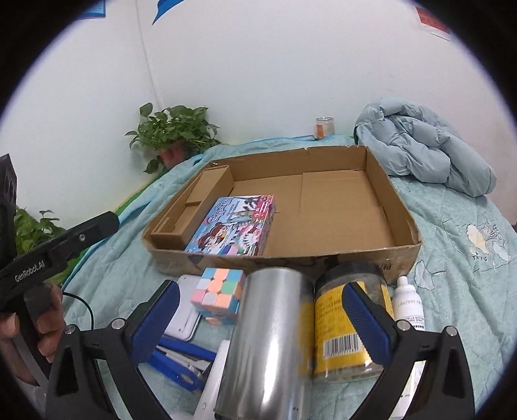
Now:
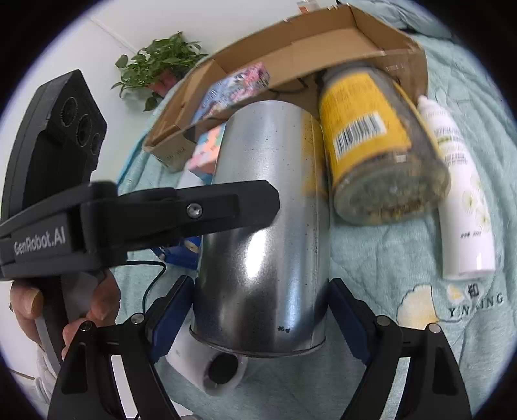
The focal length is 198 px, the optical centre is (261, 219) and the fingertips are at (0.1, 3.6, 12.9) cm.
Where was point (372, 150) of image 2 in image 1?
[349, 364]
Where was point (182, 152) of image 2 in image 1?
[179, 266]
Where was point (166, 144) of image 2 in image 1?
[168, 254]
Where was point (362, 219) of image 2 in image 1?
[330, 381]
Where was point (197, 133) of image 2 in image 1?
[202, 262]
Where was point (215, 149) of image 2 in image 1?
[221, 297]
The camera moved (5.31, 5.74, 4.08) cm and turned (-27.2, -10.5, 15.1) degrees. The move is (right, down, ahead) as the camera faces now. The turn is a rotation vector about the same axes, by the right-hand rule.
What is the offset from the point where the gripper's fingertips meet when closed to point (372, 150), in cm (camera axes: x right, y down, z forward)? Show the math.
In image 1: (349, 364)
Lens distortion: too large to triangulate
Estimated depth ≈ 8.3 cm
Right of the camera ≈ 5.6 cm
Down from the camera ≈ -3.5 cm
From the fingertips = (right, down, depth) − fingertips = (5.6, -3.5, 8.3) − (0.1, 3.6, 12.9) = (5.5, -7.1, -4.6) cm
Between the fingers? no
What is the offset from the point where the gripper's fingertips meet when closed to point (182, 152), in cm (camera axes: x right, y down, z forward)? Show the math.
In image 1: (179, 266)
Lens distortion: too large to triangulate
Estimated depth ≈ 26.9 cm
Right of the camera ≈ -11.9 cm
Down from the camera ≈ -10.1 cm
From the fingertips = (right, down, depth) − fingertips = (-11.9, -10.1, 26.9) − (0.1, 3.6, 12.9) = (-12.0, -13.7, 14.0) cm
Between the fingers? no
